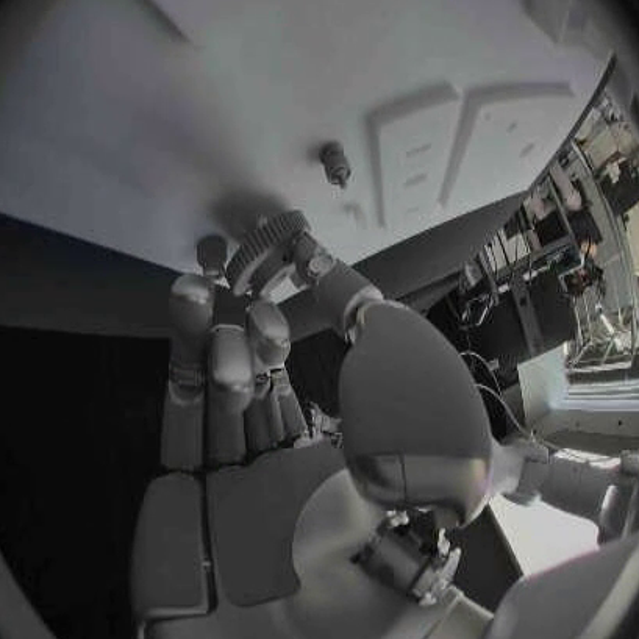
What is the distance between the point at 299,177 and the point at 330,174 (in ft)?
0.08

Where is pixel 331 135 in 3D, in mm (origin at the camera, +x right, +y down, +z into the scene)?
(7, -76, 93)

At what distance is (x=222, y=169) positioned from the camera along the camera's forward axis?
0.09 m

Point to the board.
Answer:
[255, 60]

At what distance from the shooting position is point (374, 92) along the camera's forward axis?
0.247 feet

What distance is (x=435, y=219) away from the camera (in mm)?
206

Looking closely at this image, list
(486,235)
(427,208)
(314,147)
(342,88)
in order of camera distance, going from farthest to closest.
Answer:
(486,235) > (427,208) > (314,147) > (342,88)

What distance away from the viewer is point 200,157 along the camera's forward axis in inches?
3.07

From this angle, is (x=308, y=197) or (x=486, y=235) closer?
(x=308, y=197)

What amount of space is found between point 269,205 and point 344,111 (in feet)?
0.21

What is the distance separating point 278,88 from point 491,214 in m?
0.33

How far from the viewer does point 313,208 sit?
0.470 ft

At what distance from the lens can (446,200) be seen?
167 millimetres

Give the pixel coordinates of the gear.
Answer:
(267, 244)

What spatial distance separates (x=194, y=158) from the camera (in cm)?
7.7

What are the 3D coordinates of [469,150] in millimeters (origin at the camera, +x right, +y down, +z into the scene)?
(108, -97, 111)

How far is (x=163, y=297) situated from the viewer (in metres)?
0.17

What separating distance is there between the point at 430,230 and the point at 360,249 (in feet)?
0.33

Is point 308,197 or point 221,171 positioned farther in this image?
point 308,197

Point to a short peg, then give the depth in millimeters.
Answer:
(333, 163), 97 millimeters
